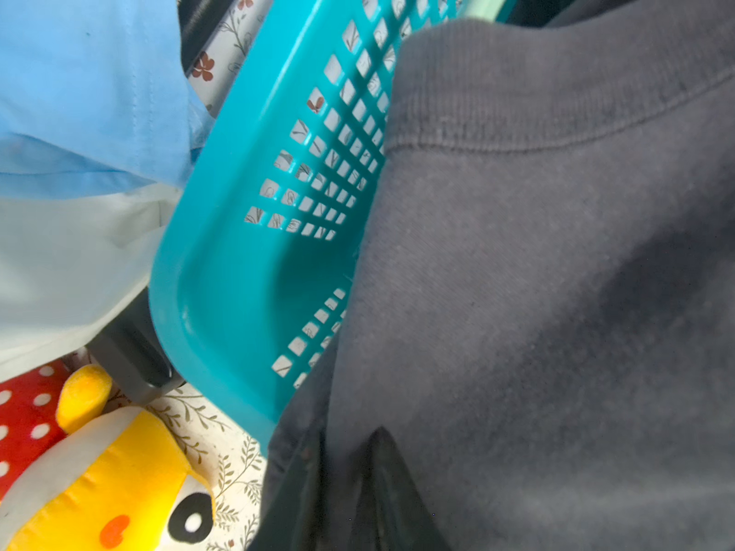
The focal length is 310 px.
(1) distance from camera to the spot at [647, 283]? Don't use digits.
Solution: Seventy-four millimetres.
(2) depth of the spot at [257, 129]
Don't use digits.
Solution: Eighty-six millimetres.
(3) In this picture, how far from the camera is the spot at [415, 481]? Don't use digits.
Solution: Seventy-six millimetres.
